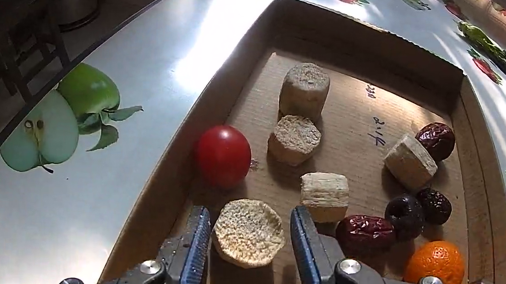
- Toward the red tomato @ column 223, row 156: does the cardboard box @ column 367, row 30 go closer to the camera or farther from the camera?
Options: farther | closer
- closer
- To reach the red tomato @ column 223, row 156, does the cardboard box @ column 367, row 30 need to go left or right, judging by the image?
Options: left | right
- left
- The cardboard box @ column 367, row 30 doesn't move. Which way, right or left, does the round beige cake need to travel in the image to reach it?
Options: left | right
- right
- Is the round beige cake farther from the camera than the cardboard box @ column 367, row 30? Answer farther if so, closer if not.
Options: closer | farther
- closer
